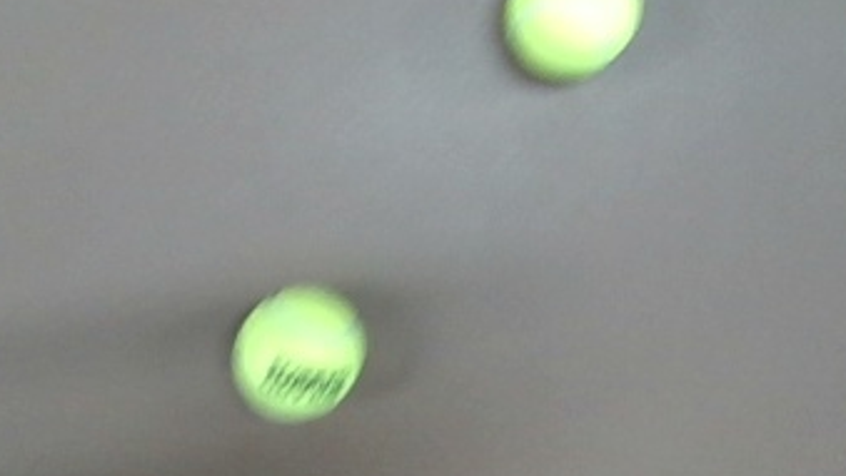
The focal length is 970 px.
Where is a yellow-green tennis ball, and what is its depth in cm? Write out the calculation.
Pixel: (300, 340)
Opposite edges: (299, 287), (299, 419)
Apparent size = 419 - 287 = 132 px
Actual size ~ 7.1 cm
Distance from the camera = focal length * actual size / apparent size = 970 * 7.1 / 132 = 52.2 cm
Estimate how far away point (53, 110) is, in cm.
54.2
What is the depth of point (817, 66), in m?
0.555
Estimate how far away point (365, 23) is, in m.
0.543
